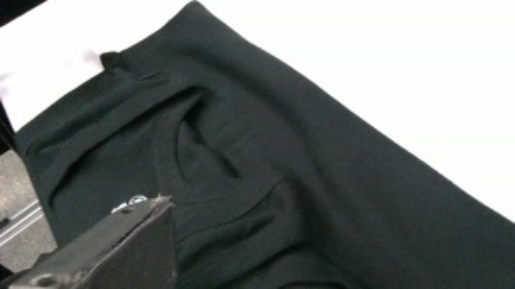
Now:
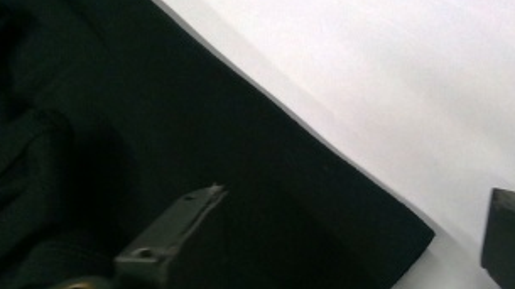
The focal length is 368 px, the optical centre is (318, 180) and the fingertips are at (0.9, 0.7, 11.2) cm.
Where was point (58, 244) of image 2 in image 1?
[302, 256]
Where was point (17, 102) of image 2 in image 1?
[220, 155]
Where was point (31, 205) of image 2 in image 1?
[284, 228]
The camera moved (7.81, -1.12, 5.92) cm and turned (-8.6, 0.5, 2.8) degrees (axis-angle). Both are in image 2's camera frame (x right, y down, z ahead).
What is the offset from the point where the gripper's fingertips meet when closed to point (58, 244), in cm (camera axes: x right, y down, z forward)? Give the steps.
In image 1: (302, 256)
Lens distortion: small
With the camera's turn undone = (302, 256) rotated by (8.6, -0.5, -2.8) degrees = (301, 201)
Parallax in x = 301 - 58 = 243 px
Pixels from centre = 301 - 318 = -17 px
Depth = (focal length × move right - pixels from centre × move ahead) / parallax = (368 × 7.81 - (-17) × 5.92) / 243 = (2874.08 - (-100.64)) / 243 = 2974.72 / 243 = 12.2 cm
Right of the camera = (x - centre x) × depth / focal length = (58 - 318) × 12.2 / 368 = -8.6 cm
Down from the camera = (y - centre y) × depth / focal length = (244 - 180) × 12.2 / 368 = 2.1 cm
From the fingertips = (right, down, depth) - fingertips = (-8.6, 2.1, 12.2) - (0.9, 0.7, 11.2) = (-9.5, 1.4, 1.0) cm
Is that point where the fingertips would close? no
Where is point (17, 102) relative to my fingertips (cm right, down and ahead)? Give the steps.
In image 1: (220, 155)
Lens distortion: small
With the camera's turn undone = (220, 155) rotated by (8.6, -0.5, -2.8) degrees = (212, 103)
Parallax in x = 212 - 17 = 195 px
Pixels from centre = 212 - 318 = -106 px
Depth = (focal length × move right - pixels from centre × move ahead) / parallax = (368 × 7.81 - (-106) × 5.92) / 195 = (2874.08 - (-627.52)) / 195 = 3501.6 / 195 = 18.0 cm
Right of the camera ≈ -14.9 cm
Down from the camera ≈ -3.9 cm
From the fingertips = (right, down, depth) - fingertips = (-14.9, -3.9, 18.0) - (0.9, 0.7, 11.2) = (-15.8, -4.6, 6.8) cm
Is that point where the fingertips would close? no
